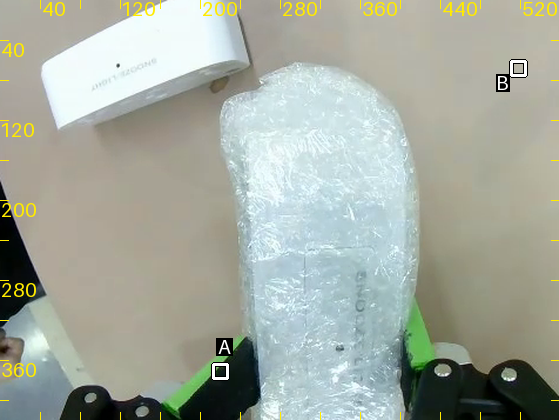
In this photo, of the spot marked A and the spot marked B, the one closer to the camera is the spot marked A.
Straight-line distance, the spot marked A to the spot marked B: 0.282m.
